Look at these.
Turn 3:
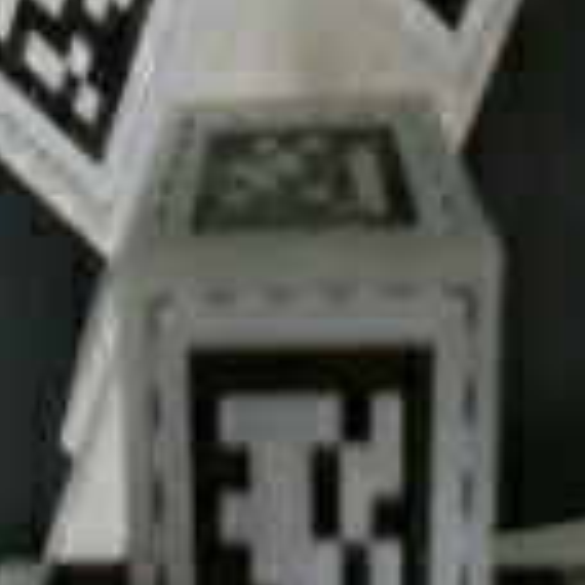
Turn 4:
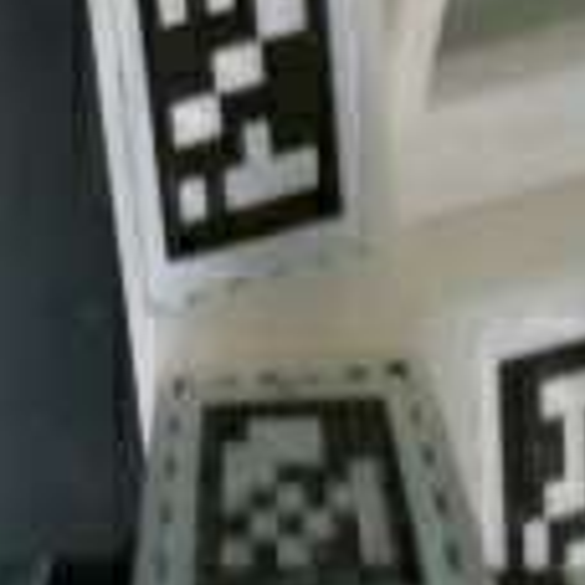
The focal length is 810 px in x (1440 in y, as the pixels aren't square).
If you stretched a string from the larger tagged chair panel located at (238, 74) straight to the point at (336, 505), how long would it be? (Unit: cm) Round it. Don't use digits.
Three centimetres

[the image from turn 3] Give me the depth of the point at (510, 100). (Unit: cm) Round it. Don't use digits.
Twenty-one centimetres

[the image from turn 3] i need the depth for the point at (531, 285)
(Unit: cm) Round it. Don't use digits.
Twenty-two centimetres

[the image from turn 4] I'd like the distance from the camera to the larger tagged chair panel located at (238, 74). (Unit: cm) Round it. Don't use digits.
Nine centimetres

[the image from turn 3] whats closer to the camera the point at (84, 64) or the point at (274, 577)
The point at (274, 577)

